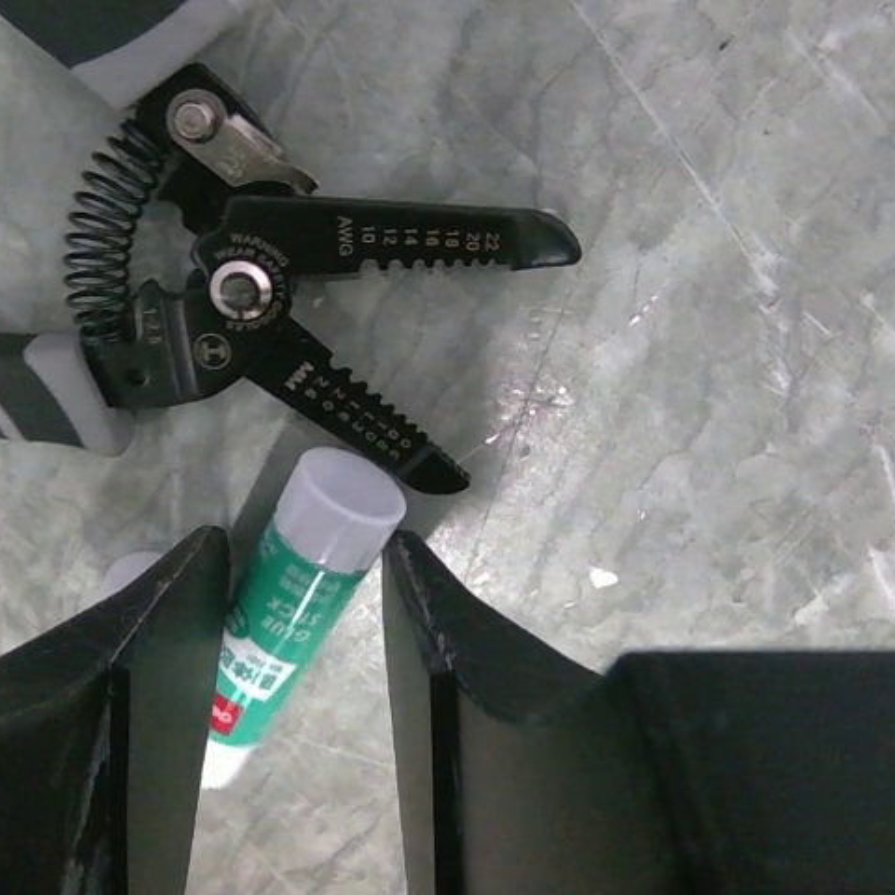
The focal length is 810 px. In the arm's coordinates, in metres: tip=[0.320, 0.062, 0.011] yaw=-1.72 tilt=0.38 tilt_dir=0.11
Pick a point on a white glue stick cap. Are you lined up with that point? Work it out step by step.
White glue stick cap: at (342, 502)
Spot straight below the gripper: (306, 545)
Offset right in the picture ≈ 0.008 m
Offset up in the picture ≈ 0.017 m
Picture right, in the arm's axes = (cos(yaw), sin(yaw)) = (cos(-1.72), sin(-1.72)) = (-0.149, -0.989)
Picture up, in the arm's axes = (-sin(yaw), cos(yaw)) = (0.989, -0.149)
Move = offset right · picture right + offset up · picture up = 0.008 · (-0.149, -0.989) + 0.017 · (0.989, -0.149) = (0.016, -0.010) m
New position = tip + move = (0.320, 0.062) + (0.016, -0.010) = (0.336, 0.052) m
Distance to move = √(0.016² + (-0.010)²) = 0.019 m
Lined up (within 0.02 m)? 0.019 < 0.02, so yes
